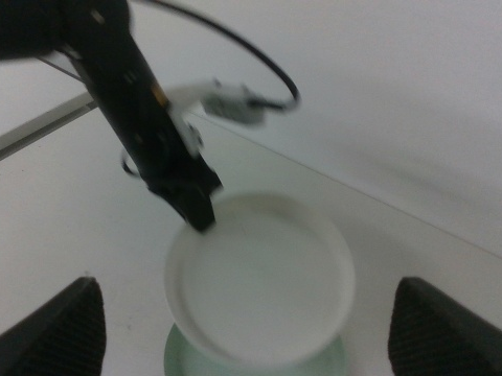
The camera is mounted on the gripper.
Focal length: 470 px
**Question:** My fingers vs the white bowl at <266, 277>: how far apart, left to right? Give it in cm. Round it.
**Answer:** right: 3 centimeters

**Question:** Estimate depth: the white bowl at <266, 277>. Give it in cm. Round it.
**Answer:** 47 centimeters

